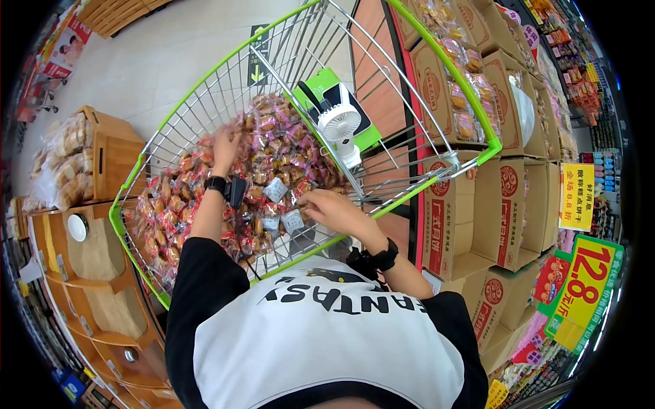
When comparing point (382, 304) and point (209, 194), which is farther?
point (209, 194)

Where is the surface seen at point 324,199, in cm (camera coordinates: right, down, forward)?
(1.3, 0.9, 36.3)

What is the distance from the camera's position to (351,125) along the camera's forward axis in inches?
16.22

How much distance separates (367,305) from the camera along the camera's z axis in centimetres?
22.5

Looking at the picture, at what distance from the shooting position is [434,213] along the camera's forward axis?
0.590 meters

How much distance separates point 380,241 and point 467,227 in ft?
1.980

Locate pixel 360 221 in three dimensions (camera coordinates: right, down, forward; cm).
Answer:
(7.0, 4.4, 33.4)

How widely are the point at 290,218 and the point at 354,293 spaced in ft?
1.406

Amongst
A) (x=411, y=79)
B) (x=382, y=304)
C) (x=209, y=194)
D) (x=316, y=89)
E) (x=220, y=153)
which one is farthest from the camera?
(x=411, y=79)

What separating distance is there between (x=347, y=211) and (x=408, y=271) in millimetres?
154

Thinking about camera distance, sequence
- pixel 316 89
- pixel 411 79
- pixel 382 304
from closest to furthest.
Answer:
pixel 382 304 < pixel 316 89 < pixel 411 79

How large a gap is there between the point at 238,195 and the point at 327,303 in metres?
0.319

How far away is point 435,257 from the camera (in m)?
0.576

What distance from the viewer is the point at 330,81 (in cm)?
52.4

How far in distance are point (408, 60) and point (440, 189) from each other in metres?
0.490

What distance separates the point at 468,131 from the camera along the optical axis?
49.6cm

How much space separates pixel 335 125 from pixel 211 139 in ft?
1.393

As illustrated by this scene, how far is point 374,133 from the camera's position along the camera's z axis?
0.552 meters

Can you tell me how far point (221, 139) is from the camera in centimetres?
46.1

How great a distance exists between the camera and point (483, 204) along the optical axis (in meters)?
0.600

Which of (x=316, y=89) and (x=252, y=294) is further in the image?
(x=316, y=89)

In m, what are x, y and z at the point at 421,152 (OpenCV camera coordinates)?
(0.346, -0.138, 0.623)

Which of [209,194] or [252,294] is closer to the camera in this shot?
[252,294]
